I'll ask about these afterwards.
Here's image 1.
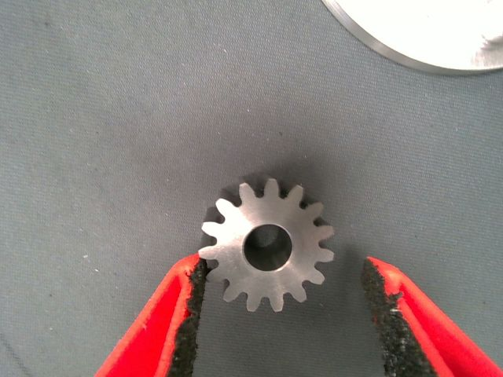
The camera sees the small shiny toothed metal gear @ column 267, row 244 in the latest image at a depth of 9.9 centimetres.
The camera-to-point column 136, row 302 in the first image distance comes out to 11.0 centimetres.
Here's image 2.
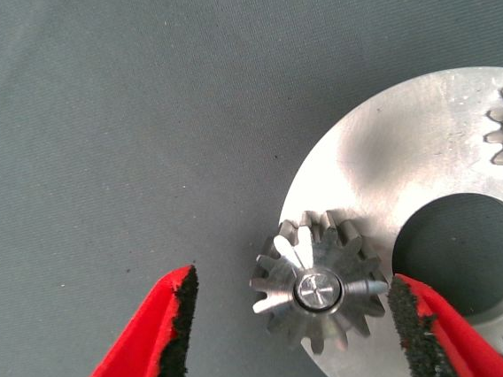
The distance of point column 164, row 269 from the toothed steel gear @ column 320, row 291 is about 7.0 centimetres.
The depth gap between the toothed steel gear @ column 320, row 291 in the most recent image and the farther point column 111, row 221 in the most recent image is 4.1 centimetres.
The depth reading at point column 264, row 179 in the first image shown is 10.9 centimetres.
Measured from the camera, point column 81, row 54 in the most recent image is 13.7 centimetres away.
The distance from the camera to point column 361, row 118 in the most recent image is 11.8 centimetres.
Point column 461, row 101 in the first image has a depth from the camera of 11.2 centimetres.
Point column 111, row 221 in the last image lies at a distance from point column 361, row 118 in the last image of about 10.7 centimetres.
